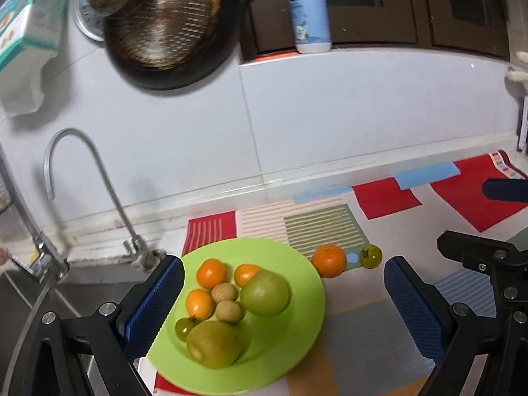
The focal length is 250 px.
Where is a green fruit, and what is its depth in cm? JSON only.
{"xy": [265, 294], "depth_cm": 22.4}
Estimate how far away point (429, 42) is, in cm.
39.6
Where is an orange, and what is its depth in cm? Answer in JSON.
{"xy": [330, 258], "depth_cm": 27.1}
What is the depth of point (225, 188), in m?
0.42
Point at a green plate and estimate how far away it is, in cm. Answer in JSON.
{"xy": [276, 342], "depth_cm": 20.5}
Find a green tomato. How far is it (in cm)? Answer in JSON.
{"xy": [369, 254], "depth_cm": 27.2}
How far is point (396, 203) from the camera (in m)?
0.38
